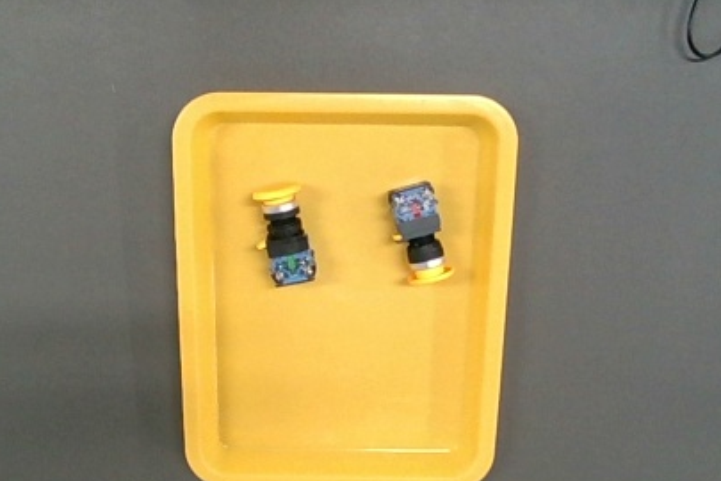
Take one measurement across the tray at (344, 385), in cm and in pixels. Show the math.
True size ≈ 26.8 cm
Opposite edges: (178, 290), (508, 294)
Size in the image = √((508 − 178)² + (294 − 290)²) = 330 px
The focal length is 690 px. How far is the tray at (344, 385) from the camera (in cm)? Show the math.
Distance from the camera = focal length × true size / size in the image = 690 × 26.8 / 330 = 56.0 cm
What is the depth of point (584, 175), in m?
0.558
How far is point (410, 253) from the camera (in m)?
0.549
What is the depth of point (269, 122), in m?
0.550
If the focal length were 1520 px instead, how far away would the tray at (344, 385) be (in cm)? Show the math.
Distance from the camera = focal length × true size / size in the image = 1520 × 26.8 / 330 = 123.4 cm
